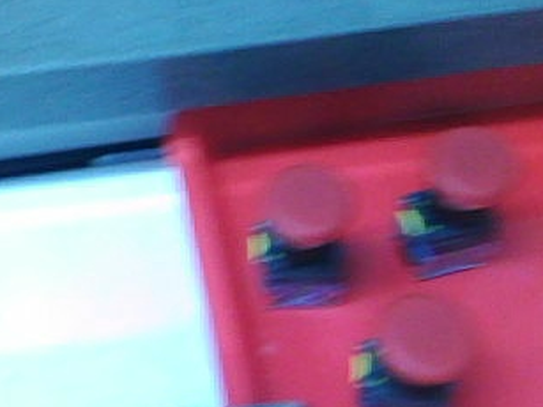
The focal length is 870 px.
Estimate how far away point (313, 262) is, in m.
0.389
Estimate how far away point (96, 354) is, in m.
0.424
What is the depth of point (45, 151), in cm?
46.6
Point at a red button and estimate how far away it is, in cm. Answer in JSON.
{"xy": [312, 204], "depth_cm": 36.2}
